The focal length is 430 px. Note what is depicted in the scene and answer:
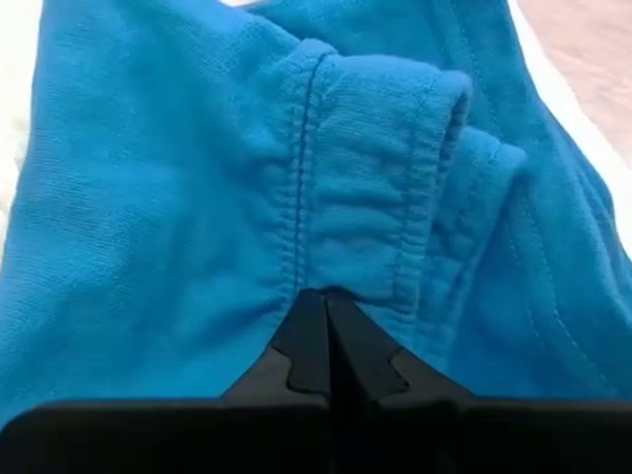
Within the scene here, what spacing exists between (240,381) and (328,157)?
0.07 meters

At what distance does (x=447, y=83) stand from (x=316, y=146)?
36 millimetres

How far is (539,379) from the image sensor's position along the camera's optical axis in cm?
12.4

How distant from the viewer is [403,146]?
106 mm

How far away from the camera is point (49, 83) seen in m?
0.11

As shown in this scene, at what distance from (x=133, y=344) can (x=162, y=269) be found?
0.02 m

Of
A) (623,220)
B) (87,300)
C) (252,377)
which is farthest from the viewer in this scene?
(623,220)

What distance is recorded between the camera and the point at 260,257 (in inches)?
4.47

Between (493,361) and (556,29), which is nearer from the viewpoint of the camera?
(493,361)

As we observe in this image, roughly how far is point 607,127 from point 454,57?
0.283ft

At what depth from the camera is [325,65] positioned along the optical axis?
111 mm

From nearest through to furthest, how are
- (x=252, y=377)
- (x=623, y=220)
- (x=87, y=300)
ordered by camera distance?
(x=252, y=377) → (x=87, y=300) → (x=623, y=220)

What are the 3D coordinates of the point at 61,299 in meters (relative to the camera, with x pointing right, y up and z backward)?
(-0.063, -0.015, -0.099)

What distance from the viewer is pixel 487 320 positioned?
126mm

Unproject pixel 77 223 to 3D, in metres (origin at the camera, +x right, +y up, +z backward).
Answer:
(-0.061, 0.004, -0.104)

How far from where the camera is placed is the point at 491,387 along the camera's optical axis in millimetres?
125

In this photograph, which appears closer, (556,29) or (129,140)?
(129,140)

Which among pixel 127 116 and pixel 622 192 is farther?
pixel 622 192

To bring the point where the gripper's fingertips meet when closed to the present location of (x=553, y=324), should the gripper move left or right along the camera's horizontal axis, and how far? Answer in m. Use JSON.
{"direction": "right", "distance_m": 0.064}

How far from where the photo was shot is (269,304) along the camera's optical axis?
4.40 inches

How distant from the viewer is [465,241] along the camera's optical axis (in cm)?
12.1

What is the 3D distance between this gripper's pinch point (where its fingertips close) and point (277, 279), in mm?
14

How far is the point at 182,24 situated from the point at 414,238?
86mm

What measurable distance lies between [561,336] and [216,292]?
9.5 cm

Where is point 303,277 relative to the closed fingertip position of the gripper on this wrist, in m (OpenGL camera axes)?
(-0.005, 0.008, -0.003)

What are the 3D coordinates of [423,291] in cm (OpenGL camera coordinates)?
(2.9, -1.5, -11.8)

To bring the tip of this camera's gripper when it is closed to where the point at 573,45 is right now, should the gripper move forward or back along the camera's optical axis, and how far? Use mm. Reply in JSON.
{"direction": "forward", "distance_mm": 87}
